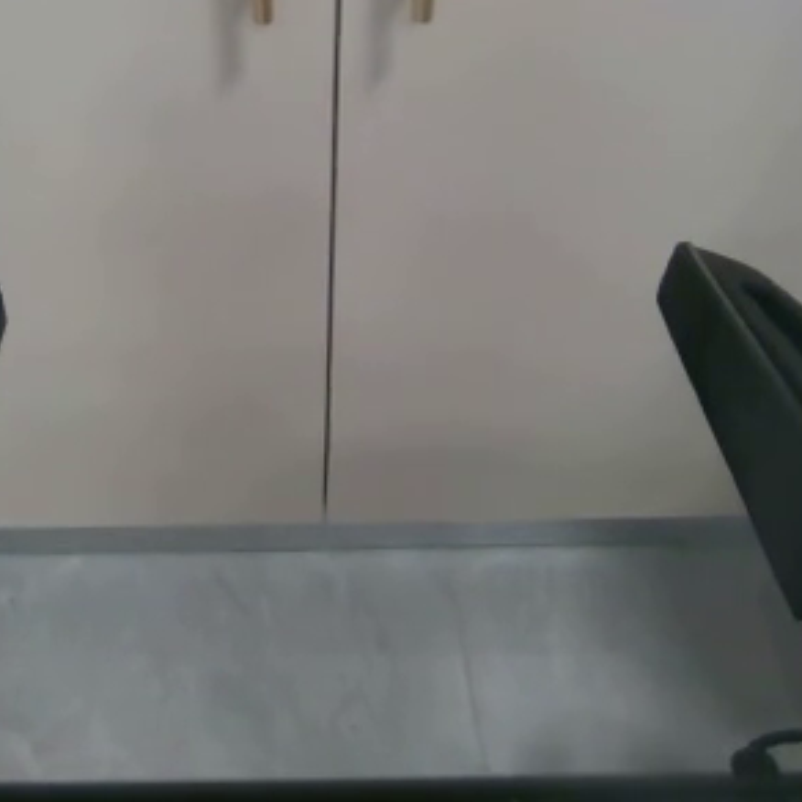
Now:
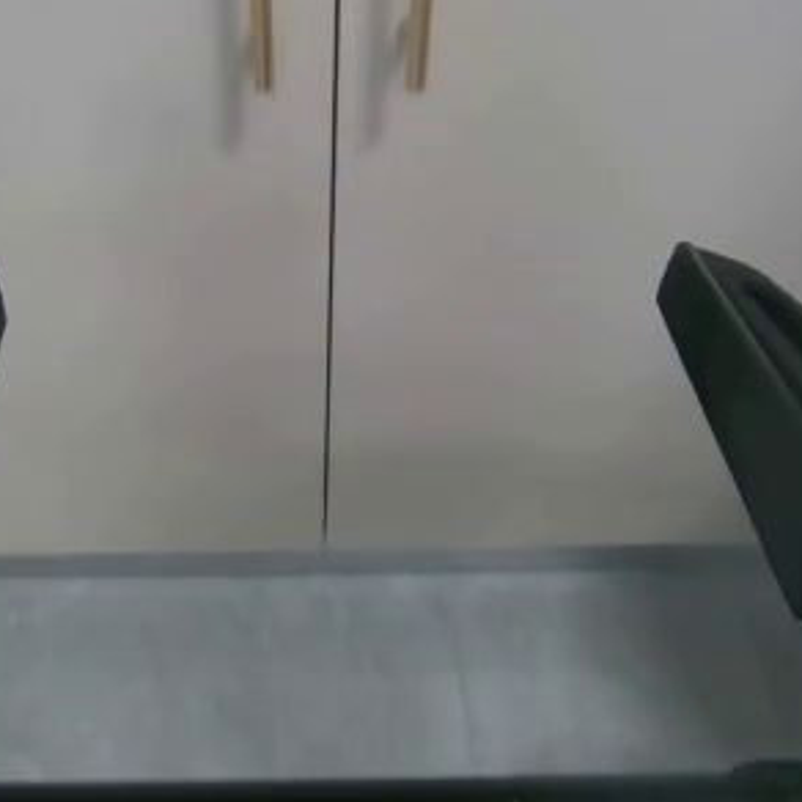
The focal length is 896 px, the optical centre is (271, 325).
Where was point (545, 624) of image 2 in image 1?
[552, 602]
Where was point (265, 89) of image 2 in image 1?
[263, 25]
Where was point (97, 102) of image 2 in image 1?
[88, 43]
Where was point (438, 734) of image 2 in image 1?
[442, 713]
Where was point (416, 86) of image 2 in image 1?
[422, 18]
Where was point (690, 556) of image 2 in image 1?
[701, 532]
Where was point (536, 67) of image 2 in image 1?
[549, 4]
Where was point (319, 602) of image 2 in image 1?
[320, 580]
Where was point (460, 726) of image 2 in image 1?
[465, 705]
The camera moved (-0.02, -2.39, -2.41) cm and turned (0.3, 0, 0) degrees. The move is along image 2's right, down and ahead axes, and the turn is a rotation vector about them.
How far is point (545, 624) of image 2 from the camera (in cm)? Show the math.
In image 1: (552, 602)
Lens distortion: small
Corrected for the turn = (552, 602) rotated by (-0.3, 0, 0) degrees = (552, 607)
Shift in y = 607 − 624 = -17 px
Pixels from centre = 607 − 325 = 282 px
Depth = (focal length × move down − pixels from centre × move ahead) ÷ shift = (896 × (-2.39) − 282 × (-2.41)) ÷ (-17) = (-2141.44 − (-679.62)) ÷ (-17) = -1461.82 ÷ (-17) = 86.0 cm
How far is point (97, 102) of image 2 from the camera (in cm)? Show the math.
In image 1: (88, 43)
Lens distortion: small
Corrected for the turn = (88, 43) rotated by (-0.3, 0, 0) degrees = (88, 48)
Shift in y = 48 − 102 = -54 px
Pixels from centre = 48 − 325 = -277 px
Depth = (focal length × move down − pixels from centre × move ahead) ÷ shift = (896 × (-2.39) − (-277) × (-2.41)) ÷ (-54) = (-2141.44 − 667.57) ÷ (-54) = -2809.01 ÷ (-54) = 52.0 cm
